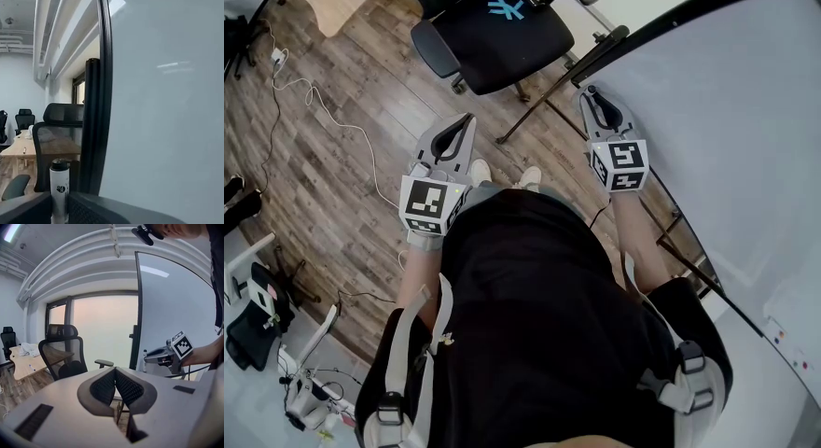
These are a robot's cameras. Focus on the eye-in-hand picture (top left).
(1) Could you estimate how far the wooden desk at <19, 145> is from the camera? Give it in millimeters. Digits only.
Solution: 805
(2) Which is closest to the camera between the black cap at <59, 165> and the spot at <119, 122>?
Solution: black cap at <59, 165>
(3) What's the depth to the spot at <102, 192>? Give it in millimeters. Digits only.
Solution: 119
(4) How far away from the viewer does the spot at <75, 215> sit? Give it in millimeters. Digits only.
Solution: 71
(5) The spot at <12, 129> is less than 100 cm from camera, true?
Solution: No
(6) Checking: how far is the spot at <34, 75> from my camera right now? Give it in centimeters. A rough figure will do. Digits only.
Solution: 229
